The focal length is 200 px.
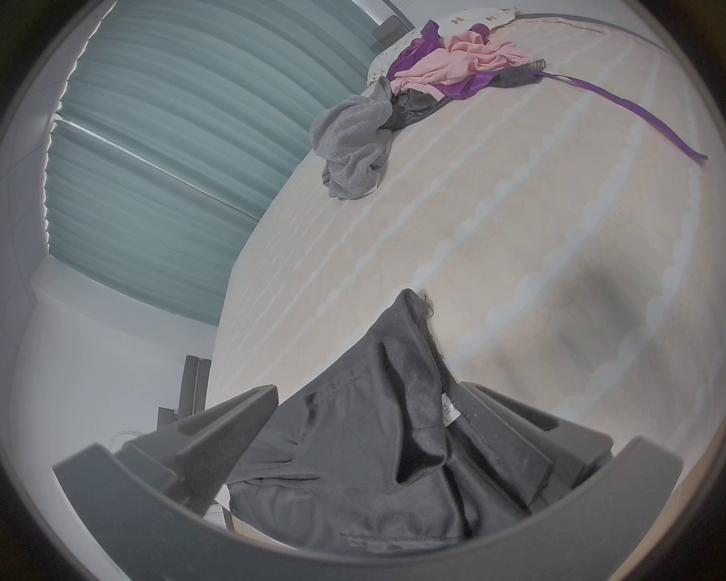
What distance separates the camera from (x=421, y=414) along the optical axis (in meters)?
0.12

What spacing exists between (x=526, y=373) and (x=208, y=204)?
75.58 inches

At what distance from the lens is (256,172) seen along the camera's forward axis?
120.1 centimetres

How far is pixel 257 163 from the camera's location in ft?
3.81

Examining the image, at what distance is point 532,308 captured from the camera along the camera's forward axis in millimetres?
106

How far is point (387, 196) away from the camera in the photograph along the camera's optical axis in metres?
0.26

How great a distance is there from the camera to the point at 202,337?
80.37 inches

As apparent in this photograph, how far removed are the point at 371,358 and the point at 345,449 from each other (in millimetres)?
95

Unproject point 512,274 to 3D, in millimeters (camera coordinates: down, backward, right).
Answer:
(-12, -122, 110)

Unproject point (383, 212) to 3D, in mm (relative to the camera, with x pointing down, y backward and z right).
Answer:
(-104, -251, 28)

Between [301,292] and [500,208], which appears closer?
[500,208]

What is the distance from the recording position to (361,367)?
0.587ft

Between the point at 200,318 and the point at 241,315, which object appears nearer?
the point at 241,315

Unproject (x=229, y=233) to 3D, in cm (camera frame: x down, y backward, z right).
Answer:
(-50.2, -147.8, -116.7)

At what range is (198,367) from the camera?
1684mm

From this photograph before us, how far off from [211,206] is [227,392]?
1.48 m

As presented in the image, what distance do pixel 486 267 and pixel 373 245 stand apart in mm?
139

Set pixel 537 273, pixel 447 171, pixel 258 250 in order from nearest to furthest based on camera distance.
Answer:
pixel 537 273 < pixel 447 171 < pixel 258 250

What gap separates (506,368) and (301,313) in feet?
0.91

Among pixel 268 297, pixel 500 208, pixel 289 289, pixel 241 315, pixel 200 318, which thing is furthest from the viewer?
pixel 200 318

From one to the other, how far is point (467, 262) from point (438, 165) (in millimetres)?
146

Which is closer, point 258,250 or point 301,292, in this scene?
point 301,292

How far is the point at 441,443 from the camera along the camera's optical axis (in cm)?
10.1
